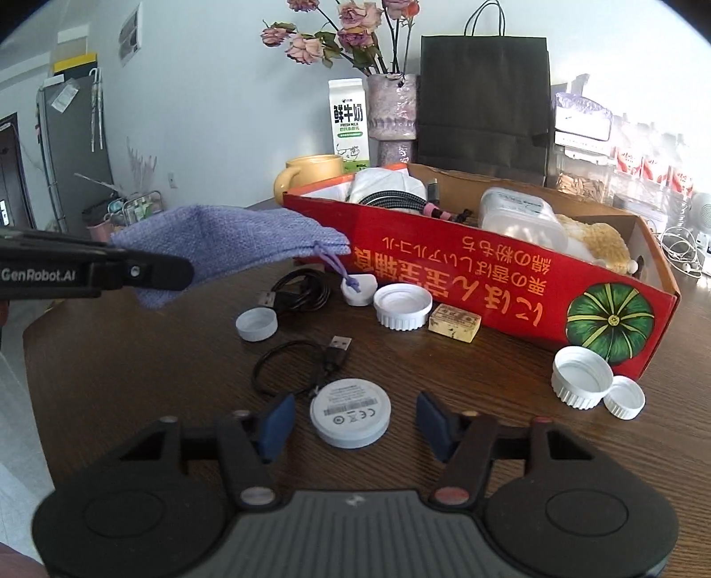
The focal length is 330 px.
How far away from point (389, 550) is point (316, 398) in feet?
0.418

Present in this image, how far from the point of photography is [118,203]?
62.99 inches

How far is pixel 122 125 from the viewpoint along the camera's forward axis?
5.024 ft

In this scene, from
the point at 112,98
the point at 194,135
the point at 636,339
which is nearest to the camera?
the point at 636,339

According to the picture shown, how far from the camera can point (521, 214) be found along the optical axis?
0.654 feet

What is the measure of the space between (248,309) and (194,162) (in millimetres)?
1341

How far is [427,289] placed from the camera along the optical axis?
0.241m

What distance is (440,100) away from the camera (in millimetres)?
515

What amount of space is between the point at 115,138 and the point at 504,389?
9.039 feet

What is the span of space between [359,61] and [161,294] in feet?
2.138

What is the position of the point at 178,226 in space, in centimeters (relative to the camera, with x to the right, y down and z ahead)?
(-9.7, -5.2, 15.8)

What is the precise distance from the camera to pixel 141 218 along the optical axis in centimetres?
140.6

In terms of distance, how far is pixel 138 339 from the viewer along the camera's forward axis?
0.237 metres

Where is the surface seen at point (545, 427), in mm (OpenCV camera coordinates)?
(53, 30, 78)

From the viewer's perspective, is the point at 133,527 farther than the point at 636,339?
No

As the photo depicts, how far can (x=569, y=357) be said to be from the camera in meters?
0.174

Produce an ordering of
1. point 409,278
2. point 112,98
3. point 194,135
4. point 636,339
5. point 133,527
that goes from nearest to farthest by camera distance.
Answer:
point 133,527 < point 636,339 < point 409,278 < point 194,135 < point 112,98

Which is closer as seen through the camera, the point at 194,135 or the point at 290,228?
the point at 290,228

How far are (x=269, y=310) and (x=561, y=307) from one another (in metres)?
0.201

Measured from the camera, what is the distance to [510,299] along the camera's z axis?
0.200 meters

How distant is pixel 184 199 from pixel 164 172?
25.8 cm

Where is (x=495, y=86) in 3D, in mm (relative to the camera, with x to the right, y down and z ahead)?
(249, -418, 442)

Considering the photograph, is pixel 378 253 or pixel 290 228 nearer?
pixel 290 228
